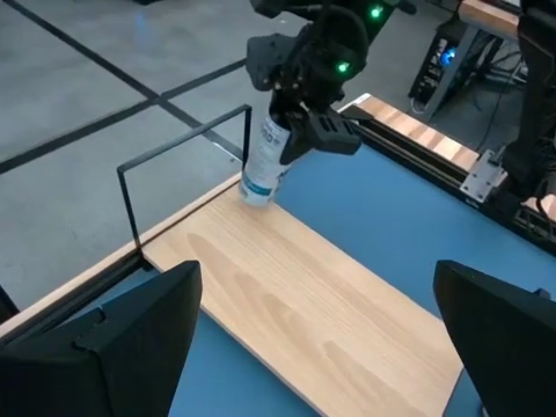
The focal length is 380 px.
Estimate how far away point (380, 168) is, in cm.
79.3
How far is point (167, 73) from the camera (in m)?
2.26
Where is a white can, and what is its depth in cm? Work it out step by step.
Position in the image: (263, 173)
Opposite edges: (248, 154), (284, 174)
Span in pixels = √((284 - 248)² + (174 - 154)²) = 41 px
Physical span ≈ 5.9 cm
Depth = focal length × physical span / span in pixels = 380 × 5.9 / 41 = 54.7 cm
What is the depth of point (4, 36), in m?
2.22
